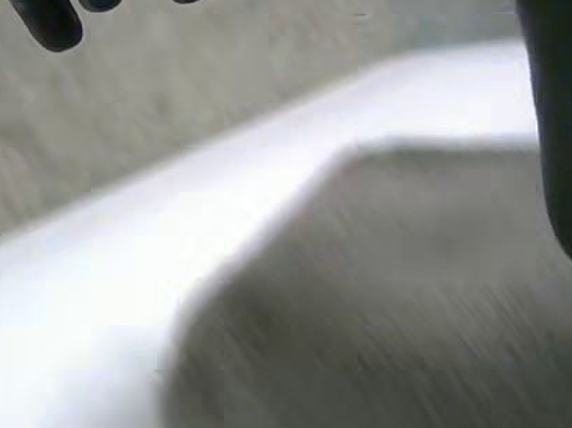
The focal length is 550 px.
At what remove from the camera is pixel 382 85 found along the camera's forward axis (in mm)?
780

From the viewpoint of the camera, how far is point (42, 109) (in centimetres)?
62.1

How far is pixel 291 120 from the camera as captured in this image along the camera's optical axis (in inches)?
28.67

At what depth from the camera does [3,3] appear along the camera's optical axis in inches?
22.80

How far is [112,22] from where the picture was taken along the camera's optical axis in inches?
25.61

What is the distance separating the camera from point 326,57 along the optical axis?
857 millimetres

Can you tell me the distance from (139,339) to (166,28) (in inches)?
19.31

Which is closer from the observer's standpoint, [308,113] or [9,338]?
[9,338]

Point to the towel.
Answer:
(450,323)

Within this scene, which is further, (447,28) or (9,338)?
(447,28)

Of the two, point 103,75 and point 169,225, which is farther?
point 103,75

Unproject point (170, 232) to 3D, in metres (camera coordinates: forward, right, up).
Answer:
(0.469, -0.099, -0.016)

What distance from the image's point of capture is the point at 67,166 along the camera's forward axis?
0.647 m

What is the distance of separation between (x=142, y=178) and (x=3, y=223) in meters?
0.166

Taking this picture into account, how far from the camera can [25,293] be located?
447 mm

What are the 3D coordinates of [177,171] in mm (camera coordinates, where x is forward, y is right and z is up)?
(653, -131, 52)

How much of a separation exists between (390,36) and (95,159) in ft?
1.803

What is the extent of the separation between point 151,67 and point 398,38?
468 mm
